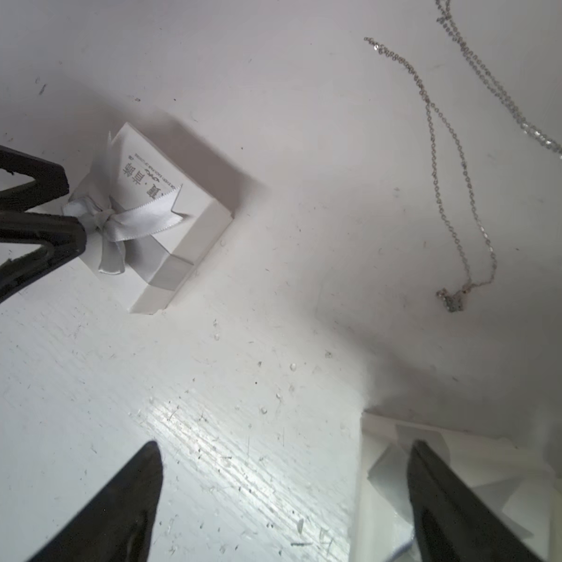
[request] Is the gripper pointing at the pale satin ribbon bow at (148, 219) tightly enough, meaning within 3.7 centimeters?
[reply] no
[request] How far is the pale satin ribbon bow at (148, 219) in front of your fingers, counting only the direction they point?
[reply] Still 103 millimeters.
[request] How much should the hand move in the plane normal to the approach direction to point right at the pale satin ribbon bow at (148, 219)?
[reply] It's 75 millimeters left and 38 millimeters up in the gripper's frame.
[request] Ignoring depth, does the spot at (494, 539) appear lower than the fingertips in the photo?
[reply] Yes.
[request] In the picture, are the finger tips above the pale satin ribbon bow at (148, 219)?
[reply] No.
